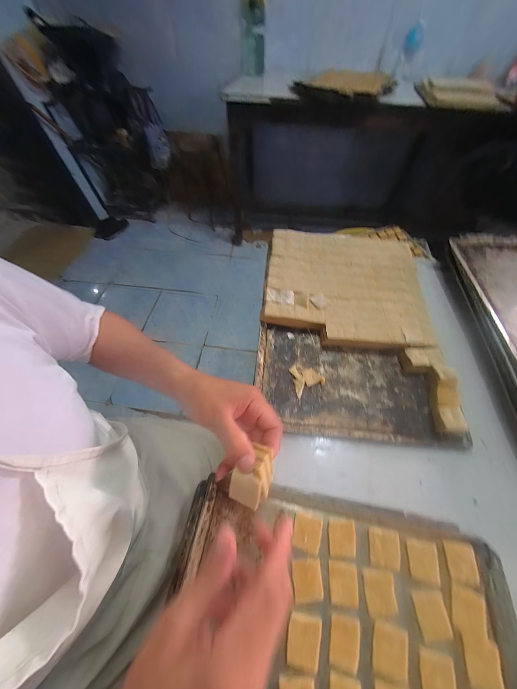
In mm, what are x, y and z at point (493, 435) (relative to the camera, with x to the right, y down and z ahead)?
(369, 143, 349)

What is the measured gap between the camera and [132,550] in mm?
315

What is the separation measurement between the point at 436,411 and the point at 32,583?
49.9 cm

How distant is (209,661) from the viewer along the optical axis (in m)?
0.136

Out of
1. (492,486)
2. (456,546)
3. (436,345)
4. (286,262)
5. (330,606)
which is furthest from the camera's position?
(286,262)

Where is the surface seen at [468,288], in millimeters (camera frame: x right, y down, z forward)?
(427, -114, 451)

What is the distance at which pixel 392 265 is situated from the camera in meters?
0.492

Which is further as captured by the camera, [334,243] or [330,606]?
[334,243]

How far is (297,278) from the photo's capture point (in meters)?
0.468

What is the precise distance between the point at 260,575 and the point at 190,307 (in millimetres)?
1637

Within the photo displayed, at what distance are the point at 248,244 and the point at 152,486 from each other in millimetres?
2061

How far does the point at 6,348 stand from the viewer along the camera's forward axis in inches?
7.19

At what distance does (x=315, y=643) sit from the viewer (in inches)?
8.54

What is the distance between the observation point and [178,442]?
0.453 metres

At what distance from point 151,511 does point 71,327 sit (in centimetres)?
31.0

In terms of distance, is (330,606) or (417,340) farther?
(417,340)

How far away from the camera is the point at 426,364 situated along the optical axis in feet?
1.262

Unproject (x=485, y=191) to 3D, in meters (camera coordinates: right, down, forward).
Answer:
(1.377, -0.933, 1.348)

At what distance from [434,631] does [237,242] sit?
86.49 inches

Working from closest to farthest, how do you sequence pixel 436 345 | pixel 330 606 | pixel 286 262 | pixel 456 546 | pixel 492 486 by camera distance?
1. pixel 330 606
2. pixel 456 546
3. pixel 492 486
4. pixel 436 345
5. pixel 286 262

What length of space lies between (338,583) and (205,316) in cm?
144.7

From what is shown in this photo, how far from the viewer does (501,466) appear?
33.1cm
